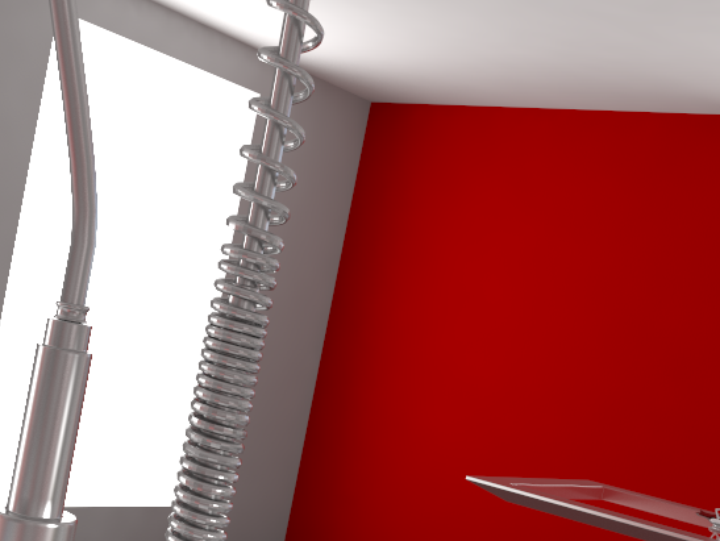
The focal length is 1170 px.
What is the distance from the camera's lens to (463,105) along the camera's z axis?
6.24m

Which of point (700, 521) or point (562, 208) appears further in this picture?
point (562, 208)

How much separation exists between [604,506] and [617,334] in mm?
2439

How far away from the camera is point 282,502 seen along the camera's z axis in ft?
21.0

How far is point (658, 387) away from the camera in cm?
540

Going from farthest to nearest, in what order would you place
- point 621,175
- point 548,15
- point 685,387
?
point 621,175
point 685,387
point 548,15

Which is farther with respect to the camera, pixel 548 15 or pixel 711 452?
pixel 711 452

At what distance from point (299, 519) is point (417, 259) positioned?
62.5 inches

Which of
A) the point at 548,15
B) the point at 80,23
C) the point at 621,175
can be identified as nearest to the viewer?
the point at 548,15

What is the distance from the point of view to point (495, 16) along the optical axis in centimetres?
455

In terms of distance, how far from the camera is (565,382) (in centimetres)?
566

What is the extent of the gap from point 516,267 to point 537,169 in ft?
1.63

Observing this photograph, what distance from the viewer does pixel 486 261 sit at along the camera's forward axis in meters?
6.02

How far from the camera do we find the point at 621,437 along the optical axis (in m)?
5.46

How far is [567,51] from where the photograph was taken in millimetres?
4866

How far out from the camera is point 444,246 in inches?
243

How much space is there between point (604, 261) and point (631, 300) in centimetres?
24

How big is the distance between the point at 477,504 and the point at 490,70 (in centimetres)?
211

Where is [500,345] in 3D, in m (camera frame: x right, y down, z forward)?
(0.70, 0.38, 5.89)

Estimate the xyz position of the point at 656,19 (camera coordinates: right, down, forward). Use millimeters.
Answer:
(1021, -866, 4243)

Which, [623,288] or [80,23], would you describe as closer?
[80,23]

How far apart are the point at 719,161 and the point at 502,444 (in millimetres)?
1654

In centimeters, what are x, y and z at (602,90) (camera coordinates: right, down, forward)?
(107, -80, 540)
